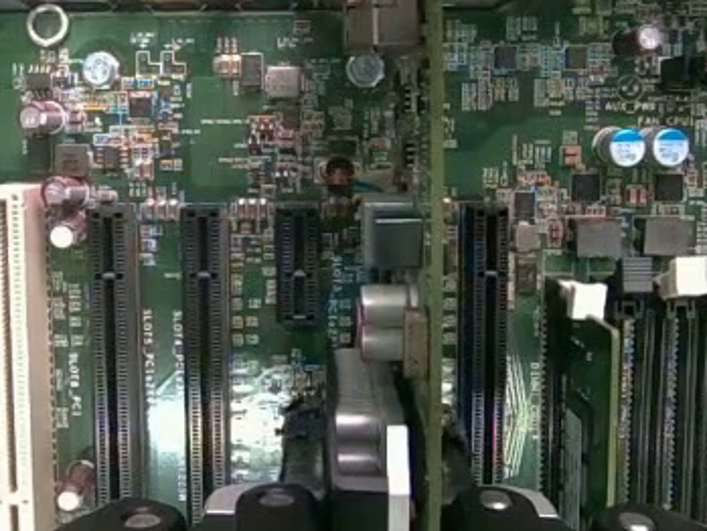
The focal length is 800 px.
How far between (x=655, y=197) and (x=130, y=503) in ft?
0.43

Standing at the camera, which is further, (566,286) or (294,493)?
(566,286)

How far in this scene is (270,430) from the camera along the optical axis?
0.18 meters

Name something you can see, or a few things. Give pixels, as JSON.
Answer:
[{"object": "gpu", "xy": [432, 296]}]

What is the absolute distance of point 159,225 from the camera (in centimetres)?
17.7

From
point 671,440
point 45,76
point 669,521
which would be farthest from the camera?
point 671,440

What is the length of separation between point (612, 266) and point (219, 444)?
9.8cm

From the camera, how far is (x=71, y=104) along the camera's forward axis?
17.1cm

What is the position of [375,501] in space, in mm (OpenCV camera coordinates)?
(3, 32, 113)

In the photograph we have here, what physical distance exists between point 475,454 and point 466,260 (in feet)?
0.14

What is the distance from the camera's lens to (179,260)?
178 millimetres

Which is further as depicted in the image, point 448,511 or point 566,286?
point 566,286

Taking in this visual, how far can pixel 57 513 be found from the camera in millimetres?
183

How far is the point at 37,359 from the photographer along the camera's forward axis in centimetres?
17.3

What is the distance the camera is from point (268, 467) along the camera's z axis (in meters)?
0.19

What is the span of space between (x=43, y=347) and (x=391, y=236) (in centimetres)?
8.7

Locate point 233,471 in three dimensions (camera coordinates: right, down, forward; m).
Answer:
(-0.027, 0.047, 0.186)

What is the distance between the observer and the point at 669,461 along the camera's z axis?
0.19 metres
